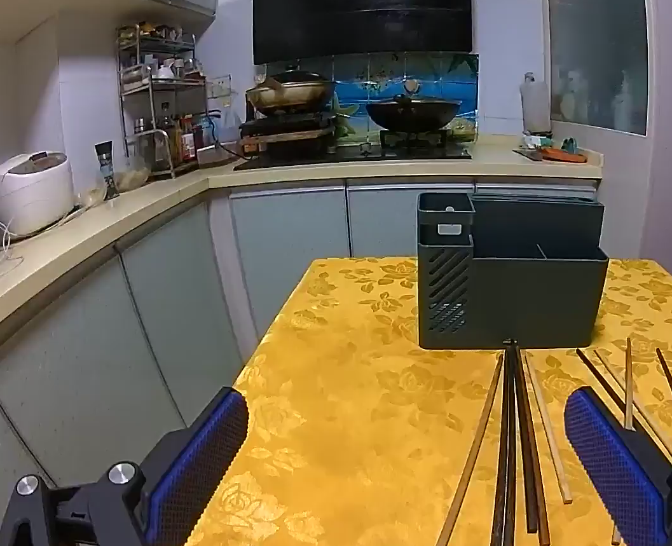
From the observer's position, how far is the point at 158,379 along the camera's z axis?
35.43 inches

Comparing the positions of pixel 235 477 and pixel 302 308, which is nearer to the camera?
pixel 235 477

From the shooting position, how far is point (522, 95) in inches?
52.44

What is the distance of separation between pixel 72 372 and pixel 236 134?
1211 millimetres

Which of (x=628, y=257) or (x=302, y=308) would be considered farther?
(x=628, y=257)

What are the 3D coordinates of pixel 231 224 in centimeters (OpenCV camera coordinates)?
(-33.3, -15.4, 121.0)

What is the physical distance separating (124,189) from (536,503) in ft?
4.437

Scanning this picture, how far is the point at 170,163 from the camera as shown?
124.3 cm

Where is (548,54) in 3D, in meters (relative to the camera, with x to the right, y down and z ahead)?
(0.831, -0.922, 1.256)

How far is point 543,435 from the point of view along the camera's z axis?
0.287 m

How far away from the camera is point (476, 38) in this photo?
1314mm

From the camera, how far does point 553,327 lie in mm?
388

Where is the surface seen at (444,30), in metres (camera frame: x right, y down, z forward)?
(0.366, -0.916, 1.224)

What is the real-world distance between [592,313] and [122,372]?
881 mm

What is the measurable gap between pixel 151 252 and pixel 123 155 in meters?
0.605

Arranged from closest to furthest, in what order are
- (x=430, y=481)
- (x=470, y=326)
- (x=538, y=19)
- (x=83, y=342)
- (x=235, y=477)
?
(x=430, y=481)
(x=235, y=477)
(x=470, y=326)
(x=83, y=342)
(x=538, y=19)

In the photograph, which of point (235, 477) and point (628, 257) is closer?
point (235, 477)

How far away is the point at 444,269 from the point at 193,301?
0.900 m

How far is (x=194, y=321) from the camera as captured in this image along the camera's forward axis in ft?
3.629

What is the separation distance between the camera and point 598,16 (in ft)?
2.599

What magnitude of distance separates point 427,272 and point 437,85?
4.330ft

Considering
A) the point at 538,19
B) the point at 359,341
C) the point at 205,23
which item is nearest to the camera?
the point at 359,341

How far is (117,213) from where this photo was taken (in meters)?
0.855
